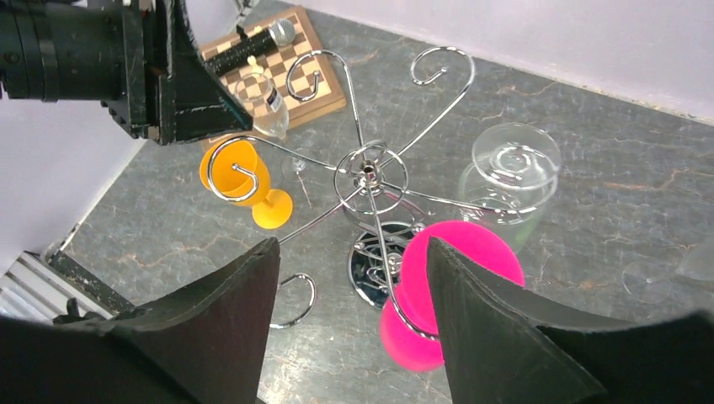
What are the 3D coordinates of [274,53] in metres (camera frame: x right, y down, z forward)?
(-0.168, -0.310, 0.748)

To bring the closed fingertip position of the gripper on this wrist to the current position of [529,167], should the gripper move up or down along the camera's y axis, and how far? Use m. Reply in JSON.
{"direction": "up", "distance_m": 0.041}

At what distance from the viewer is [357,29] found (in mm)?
774

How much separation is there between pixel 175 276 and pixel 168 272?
0.053 ft

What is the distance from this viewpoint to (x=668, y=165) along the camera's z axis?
0.563 metres

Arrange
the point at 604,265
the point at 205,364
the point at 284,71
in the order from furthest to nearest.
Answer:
1. the point at 284,71
2. the point at 604,265
3. the point at 205,364

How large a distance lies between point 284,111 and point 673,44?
0.574 meters

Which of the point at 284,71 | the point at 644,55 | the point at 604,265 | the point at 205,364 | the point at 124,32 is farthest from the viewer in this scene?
the point at 284,71

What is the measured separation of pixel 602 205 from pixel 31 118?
944 millimetres

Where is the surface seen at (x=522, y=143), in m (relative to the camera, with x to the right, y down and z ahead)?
(0.114, -0.041, 0.247)

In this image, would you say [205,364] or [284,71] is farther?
[284,71]

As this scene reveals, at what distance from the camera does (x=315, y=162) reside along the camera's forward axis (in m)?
0.639

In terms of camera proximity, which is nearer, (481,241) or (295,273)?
(481,241)

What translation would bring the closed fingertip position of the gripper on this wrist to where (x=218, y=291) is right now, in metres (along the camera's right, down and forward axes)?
(-0.033, 0.005, -0.060)

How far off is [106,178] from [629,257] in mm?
934

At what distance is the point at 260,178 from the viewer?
504 millimetres

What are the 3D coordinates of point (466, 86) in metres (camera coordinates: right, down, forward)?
(0.205, -0.216, 0.670)

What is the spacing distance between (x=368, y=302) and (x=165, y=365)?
1.671 feet

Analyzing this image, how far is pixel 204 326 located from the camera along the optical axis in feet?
0.257

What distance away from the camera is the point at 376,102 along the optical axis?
2.278ft

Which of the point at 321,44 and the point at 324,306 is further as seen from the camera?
the point at 321,44

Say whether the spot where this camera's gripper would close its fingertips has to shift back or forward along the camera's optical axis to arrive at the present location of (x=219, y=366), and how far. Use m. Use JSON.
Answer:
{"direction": "back", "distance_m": 0.063}

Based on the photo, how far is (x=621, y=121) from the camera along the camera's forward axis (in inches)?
23.74

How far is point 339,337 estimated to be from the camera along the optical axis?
542 millimetres

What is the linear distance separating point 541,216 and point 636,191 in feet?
0.487

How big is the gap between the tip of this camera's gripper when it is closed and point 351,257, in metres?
0.440

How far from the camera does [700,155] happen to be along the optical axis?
561 millimetres
